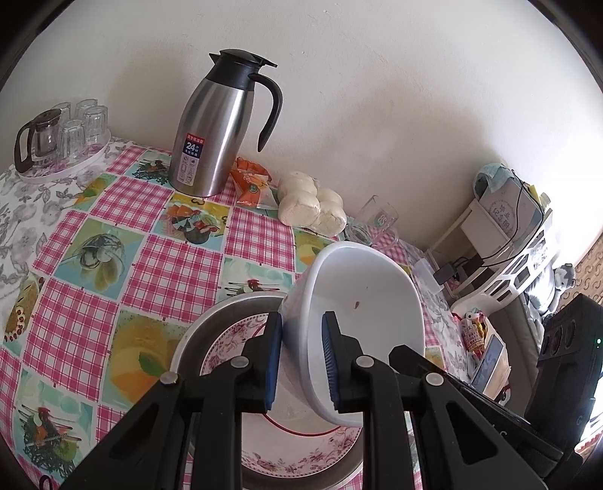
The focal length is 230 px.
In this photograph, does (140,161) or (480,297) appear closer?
(140,161)

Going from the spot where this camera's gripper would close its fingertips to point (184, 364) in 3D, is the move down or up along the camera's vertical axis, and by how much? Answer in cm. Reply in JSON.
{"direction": "down", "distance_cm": 5.9}

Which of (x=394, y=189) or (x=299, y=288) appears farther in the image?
(x=394, y=189)

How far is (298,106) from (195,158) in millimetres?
266

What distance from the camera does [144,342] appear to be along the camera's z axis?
204mm

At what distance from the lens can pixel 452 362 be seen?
440mm

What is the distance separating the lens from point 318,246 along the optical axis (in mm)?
466

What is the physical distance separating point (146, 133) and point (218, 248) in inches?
15.46

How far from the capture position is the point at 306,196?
431mm

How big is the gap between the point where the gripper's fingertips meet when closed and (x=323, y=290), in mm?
48

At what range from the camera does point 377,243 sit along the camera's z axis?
61.0cm

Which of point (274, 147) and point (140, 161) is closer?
point (140, 161)

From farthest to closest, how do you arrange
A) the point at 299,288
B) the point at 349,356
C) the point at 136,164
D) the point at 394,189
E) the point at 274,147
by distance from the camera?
1. the point at 394,189
2. the point at 274,147
3. the point at 136,164
4. the point at 299,288
5. the point at 349,356

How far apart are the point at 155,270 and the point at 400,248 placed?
634 millimetres

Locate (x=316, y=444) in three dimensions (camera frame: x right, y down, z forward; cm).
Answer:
(1.6, 19.4, 18.4)

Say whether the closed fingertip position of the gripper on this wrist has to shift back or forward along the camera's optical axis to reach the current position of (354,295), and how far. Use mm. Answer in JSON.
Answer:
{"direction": "forward", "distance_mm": 49}

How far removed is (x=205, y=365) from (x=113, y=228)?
0.839ft

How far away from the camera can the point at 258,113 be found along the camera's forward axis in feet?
1.45

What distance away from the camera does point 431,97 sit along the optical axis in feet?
1.36

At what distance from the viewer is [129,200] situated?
1.002ft

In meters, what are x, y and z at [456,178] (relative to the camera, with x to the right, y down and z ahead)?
(0.511, -0.264, 0.598)

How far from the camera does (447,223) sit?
731mm

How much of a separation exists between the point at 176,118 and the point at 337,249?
1.721 feet

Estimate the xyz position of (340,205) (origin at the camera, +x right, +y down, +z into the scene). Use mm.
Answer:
(85, -114, 483)

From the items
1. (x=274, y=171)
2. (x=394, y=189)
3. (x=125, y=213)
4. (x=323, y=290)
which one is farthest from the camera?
(x=394, y=189)

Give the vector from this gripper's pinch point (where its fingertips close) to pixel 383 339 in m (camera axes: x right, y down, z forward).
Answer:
(0.067, 0.030, 0.040)

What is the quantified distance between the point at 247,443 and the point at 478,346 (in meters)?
0.68
